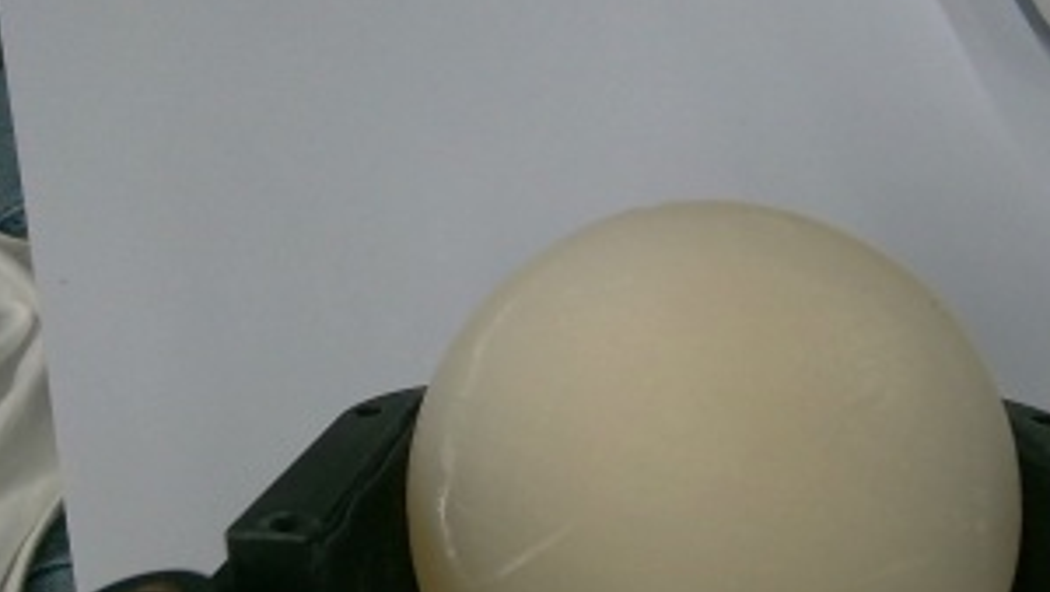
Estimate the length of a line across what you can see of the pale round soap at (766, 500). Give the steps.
True size: about 6.2 cm
Edge pixels: (411, 500), (1016, 500)
Size in the image = 1016 - 411 = 605 px
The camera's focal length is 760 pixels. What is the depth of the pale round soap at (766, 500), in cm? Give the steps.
Depth = focal length * true size / size in the image = 760 * 6.2 / 605 = 7.8 cm
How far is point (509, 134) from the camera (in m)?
0.175
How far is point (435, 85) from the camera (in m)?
0.179
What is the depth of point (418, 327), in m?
0.164
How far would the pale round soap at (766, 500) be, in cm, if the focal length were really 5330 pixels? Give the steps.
Depth = focal length * true size / size in the image = 5330 * 6.2 / 605 = 54.6 cm
